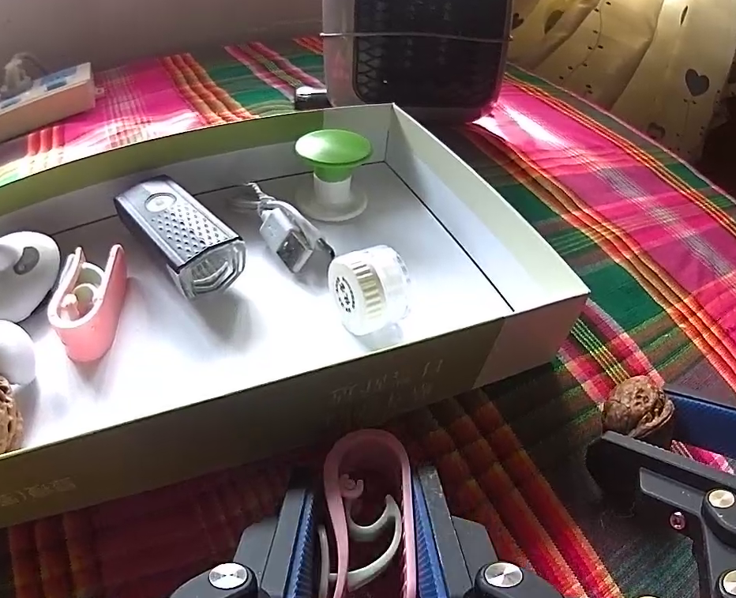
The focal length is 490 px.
**Question:** Give me the range from the camera to the spot at (495, 65).
**Answer:** 27.3 cm

**Question:** Tell me how far into the scene the spot at (527, 313) sits, measured from the camera.
**Answer:** 13.5 cm

**Question:** is the spot at (568, 400) further away than 10 cm from cam
True or false?
**Answer:** true

**Question:** Is it the spot at (45, 220) or the spot at (204, 525) that's farther from the camera?
**Answer:** the spot at (45, 220)

